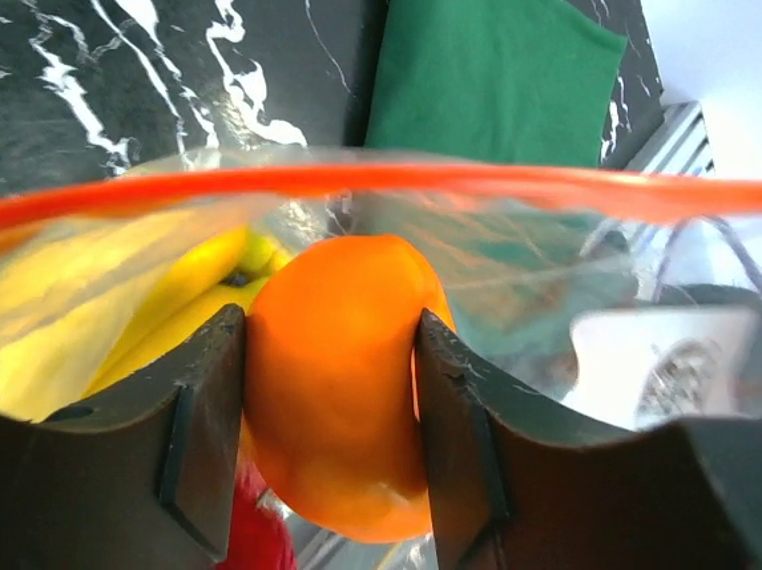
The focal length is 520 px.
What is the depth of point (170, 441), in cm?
7.6
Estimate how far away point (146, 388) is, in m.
0.087
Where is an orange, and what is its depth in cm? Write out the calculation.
Location: (335, 449)
Edge pixels: (328, 528), (358, 236)
Size in pixels = sqrt((358 - 328)^2 + (528 - 236)^2) = 294 px
True size: about 7.6 cm
Distance from the camera = focal length * true size / size in pixels = 520 * 7.6 / 294 = 13.4 cm
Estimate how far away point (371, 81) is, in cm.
30.3
